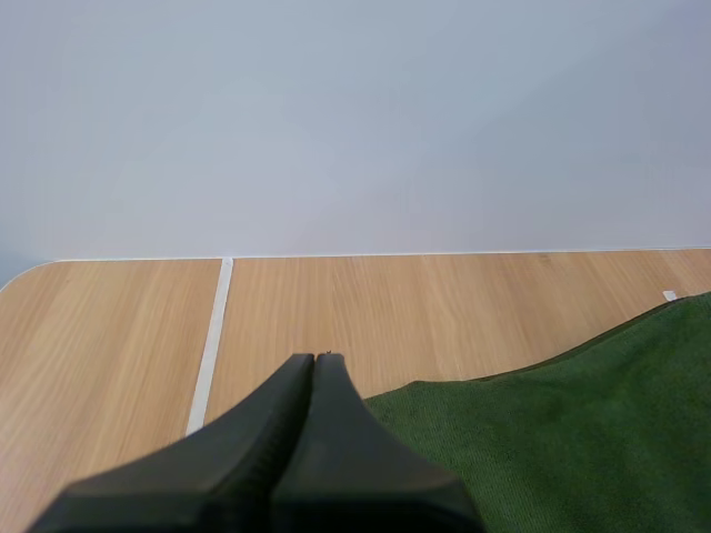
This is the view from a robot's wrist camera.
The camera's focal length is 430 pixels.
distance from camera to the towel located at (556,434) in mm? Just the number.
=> 318
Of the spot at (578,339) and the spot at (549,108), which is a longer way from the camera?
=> spot at (578,339)
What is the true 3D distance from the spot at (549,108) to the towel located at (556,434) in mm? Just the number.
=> 251
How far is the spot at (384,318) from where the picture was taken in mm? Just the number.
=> 405
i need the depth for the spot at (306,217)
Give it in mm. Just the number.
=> 415
